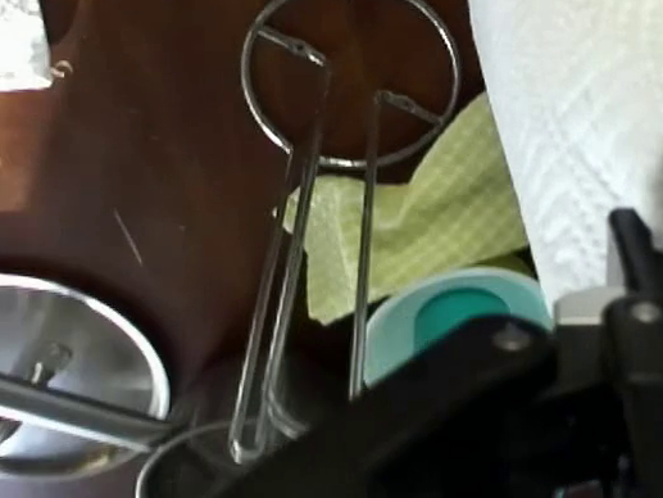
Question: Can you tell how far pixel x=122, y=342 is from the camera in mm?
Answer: 671 millimeters

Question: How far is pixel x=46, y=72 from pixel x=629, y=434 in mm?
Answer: 509 millimeters

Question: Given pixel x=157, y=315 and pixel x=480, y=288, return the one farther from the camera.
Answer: pixel x=157, y=315

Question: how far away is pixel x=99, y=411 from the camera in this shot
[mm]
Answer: 607 millimeters

